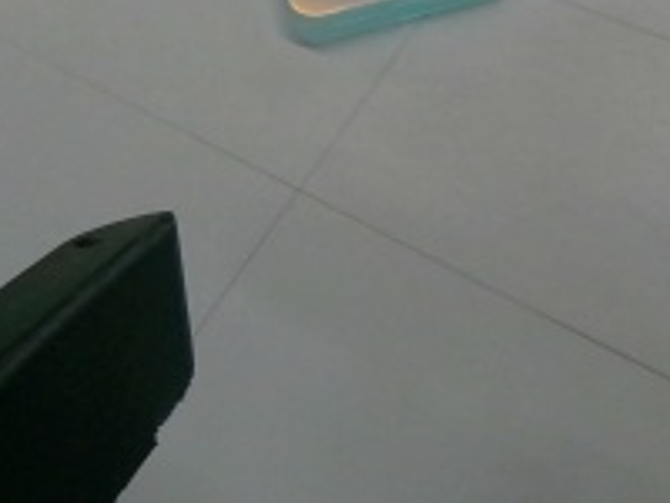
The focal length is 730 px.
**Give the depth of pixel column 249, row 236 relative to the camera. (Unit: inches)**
8.2

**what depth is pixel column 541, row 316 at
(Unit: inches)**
7.0

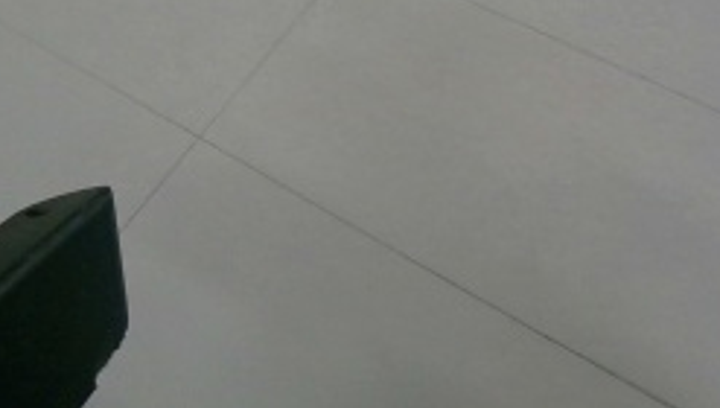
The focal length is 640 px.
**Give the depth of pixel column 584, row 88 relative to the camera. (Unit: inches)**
8.0

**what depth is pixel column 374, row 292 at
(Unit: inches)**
7.1

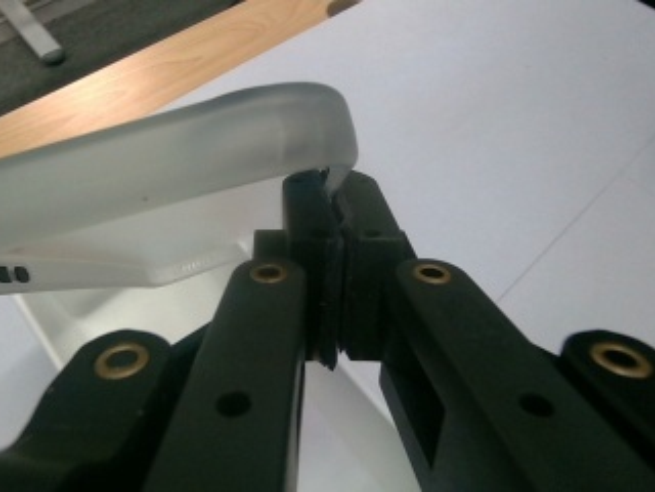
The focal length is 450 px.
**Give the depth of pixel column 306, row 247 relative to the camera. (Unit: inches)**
3.5

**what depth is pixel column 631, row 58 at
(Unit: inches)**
18.5

